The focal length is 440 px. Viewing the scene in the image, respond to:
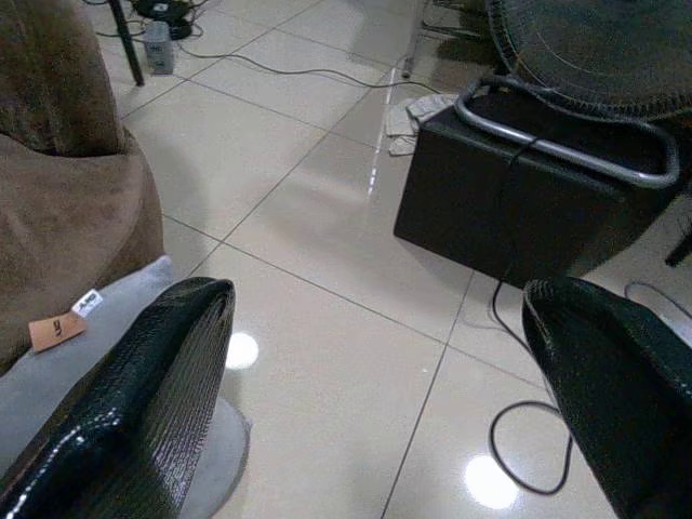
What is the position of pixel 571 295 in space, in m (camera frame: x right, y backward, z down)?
(0.044, -0.085, 0.008)

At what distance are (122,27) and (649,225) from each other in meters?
1.483

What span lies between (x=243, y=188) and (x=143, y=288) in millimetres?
659

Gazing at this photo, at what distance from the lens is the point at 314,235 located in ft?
3.315

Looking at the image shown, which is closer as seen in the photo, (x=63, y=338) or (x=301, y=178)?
(x=63, y=338)

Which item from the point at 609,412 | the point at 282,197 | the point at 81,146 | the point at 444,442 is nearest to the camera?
the point at 609,412

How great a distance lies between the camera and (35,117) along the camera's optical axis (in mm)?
550

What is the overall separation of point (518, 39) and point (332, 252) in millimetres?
538

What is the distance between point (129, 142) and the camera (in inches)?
26.79

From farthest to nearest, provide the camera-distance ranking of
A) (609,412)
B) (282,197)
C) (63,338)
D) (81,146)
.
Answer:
(282,197) > (81,146) > (63,338) > (609,412)

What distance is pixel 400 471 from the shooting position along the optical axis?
69.9cm

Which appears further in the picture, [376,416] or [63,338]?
[376,416]

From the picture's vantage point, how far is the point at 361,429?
29.05 inches

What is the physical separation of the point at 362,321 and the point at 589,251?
460 millimetres

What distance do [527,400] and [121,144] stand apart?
0.794 m

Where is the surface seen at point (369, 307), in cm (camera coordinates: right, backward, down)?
(5.0, -89.4, 10.3)

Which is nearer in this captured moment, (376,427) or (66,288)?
(66,288)

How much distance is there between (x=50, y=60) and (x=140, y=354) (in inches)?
23.57

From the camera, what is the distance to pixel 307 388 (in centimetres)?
77.8

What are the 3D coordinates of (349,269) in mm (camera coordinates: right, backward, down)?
(11, -951, 28)

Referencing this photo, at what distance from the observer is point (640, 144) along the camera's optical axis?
2.533ft

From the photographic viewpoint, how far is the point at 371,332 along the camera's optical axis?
0.858 meters

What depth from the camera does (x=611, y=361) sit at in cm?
7.4
